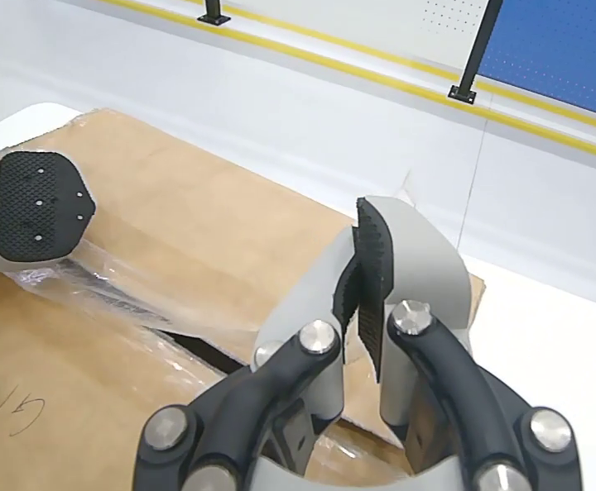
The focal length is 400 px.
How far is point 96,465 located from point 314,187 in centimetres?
127.0

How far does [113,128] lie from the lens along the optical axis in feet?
1.05

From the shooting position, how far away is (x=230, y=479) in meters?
0.07

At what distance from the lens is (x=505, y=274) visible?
17.15 inches

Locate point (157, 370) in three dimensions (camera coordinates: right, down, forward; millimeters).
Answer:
(-64, 61, 206)

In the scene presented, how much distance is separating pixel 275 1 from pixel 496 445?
2.42m

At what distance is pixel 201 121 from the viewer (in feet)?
5.41

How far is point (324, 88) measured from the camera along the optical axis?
185.8cm

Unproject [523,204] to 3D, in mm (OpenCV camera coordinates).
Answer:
(849, -120, 1395)

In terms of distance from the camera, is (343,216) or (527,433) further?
(343,216)

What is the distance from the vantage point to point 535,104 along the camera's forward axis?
1857 mm

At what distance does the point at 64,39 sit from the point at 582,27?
2.44 m

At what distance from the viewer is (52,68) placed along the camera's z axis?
1.87 metres

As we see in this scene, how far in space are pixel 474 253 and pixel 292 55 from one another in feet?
4.67

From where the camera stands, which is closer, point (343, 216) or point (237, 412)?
point (237, 412)

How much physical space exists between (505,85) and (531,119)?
0.805ft

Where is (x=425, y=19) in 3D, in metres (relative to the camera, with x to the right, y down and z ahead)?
(0.603, -1.083, 1.814)

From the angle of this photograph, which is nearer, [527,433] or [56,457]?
[527,433]

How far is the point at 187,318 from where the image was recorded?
0.719ft

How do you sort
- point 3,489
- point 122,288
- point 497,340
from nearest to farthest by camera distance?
1. point 3,489
2. point 122,288
3. point 497,340

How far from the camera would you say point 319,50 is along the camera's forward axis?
2.05 metres

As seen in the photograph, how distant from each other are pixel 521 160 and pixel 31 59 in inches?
86.93

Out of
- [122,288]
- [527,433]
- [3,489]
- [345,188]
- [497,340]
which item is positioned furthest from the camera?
[345,188]
